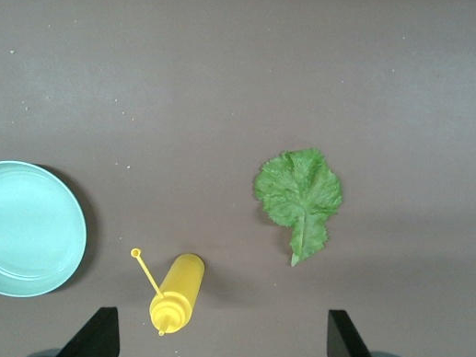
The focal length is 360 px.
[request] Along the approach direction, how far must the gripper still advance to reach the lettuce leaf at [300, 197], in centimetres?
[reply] 34.8
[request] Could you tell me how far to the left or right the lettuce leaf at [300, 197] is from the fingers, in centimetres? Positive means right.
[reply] 8.6
